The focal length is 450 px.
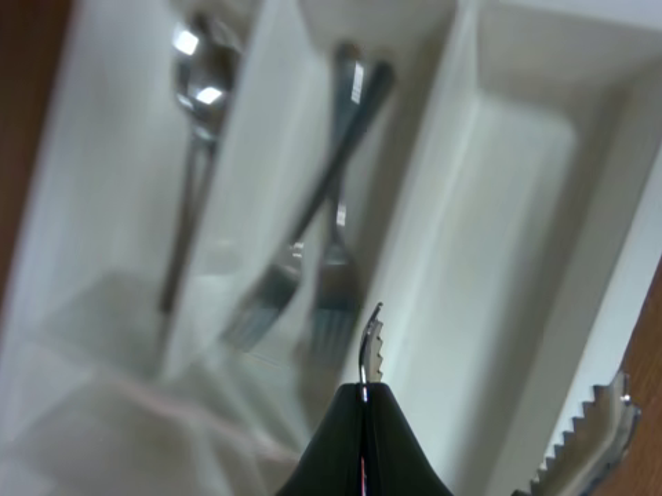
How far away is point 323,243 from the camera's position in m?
0.28

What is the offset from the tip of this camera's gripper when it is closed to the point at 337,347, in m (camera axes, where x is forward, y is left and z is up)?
(0.180, 0.003, -0.027)

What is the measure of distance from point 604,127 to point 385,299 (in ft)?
0.48

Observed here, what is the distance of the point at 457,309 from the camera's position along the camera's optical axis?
9.90 inches

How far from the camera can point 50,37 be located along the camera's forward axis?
351 millimetres

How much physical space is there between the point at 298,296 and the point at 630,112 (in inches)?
8.33

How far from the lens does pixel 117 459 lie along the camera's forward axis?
0.34m

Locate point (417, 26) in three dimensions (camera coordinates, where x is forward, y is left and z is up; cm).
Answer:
(24.2, -4.8, 12.1)

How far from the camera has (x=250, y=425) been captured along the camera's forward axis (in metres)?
0.25

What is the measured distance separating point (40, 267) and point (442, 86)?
263 mm

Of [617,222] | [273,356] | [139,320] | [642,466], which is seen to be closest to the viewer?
[617,222]

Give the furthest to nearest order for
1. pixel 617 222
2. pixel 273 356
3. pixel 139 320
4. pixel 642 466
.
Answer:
pixel 139 320
pixel 273 356
pixel 642 466
pixel 617 222

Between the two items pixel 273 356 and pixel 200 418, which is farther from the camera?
pixel 273 356

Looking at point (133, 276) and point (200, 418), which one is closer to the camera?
point (200, 418)

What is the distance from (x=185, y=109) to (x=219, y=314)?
0.14 meters

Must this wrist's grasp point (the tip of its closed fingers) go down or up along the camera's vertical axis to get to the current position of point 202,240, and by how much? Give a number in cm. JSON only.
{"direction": "up", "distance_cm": 3.8}

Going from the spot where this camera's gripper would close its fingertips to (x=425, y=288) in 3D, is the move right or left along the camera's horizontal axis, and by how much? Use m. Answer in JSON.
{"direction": "right", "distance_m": 0.048}

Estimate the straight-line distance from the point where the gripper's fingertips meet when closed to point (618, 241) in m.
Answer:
0.15

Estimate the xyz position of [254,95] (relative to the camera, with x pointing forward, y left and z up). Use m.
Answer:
(0.250, 0.041, 0.084)

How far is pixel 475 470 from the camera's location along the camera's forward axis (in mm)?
248

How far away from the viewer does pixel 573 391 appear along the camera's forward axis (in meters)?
0.19

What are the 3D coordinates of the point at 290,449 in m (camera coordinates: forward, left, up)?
(0.239, 0.021, -0.107)

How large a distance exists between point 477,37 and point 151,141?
22.3 cm

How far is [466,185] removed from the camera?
0.25 metres

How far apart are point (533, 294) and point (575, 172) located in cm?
6.9

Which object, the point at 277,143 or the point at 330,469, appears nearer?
the point at 330,469

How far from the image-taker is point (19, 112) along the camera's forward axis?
1.188 ft
